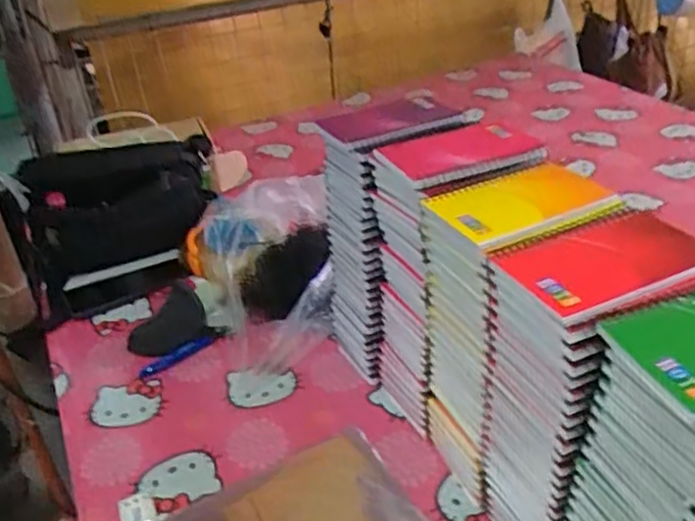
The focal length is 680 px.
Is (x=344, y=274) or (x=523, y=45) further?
(x=523, y=45)

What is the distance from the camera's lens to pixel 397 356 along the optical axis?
0.718 meters

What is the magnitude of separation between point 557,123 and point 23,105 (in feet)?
3.679

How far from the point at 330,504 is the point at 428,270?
0.802 feet

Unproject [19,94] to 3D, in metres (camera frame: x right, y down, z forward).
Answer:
(-0.701, -0.355, 1.446)

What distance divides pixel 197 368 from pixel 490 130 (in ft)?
1.432

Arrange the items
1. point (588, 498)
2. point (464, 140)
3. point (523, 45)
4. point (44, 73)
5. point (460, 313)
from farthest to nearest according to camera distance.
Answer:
point (523, 45)
point (44, 73)
point (464, 140)
point (460, 313)
point (588, 498)

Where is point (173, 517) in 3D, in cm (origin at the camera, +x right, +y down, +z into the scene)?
(-16.4, 24.4, 64.1)

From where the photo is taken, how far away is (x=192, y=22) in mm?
1435

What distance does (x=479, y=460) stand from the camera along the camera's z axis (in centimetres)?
59.4

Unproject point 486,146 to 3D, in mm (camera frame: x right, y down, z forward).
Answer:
(133, -109, 647)

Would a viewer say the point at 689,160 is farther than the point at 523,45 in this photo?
No

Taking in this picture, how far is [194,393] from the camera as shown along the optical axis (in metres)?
0.779

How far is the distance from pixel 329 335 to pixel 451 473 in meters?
0.239

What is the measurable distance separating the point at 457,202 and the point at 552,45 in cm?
140.2

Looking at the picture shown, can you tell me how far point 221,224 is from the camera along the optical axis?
929 millimetres

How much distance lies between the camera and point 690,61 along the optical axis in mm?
1983

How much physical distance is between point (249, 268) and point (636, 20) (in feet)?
4.898

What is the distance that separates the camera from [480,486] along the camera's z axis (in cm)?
60.8

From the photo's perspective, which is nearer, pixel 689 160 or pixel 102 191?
pixel 102 191

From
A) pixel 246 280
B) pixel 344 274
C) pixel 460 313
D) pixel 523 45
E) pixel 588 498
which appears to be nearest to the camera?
pixel 588 498

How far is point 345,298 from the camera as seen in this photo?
0.771 metres

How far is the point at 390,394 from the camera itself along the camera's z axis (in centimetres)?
74.2
